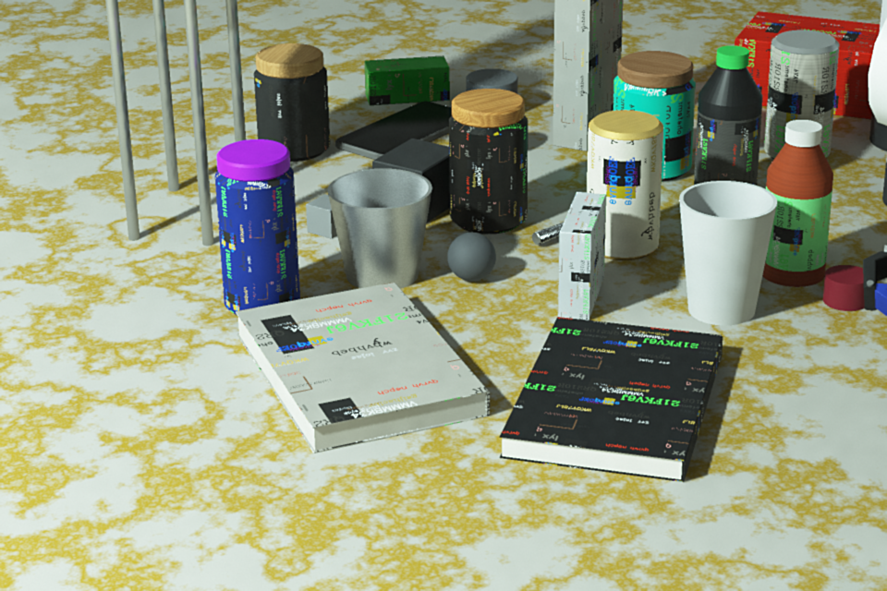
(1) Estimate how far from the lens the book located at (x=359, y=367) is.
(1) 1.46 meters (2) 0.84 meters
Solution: (1)
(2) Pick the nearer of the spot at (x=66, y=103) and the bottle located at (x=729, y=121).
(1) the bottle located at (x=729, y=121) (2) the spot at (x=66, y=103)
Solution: (1)
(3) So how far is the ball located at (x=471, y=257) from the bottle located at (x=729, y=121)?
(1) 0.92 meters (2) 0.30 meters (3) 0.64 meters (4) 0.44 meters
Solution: (2)
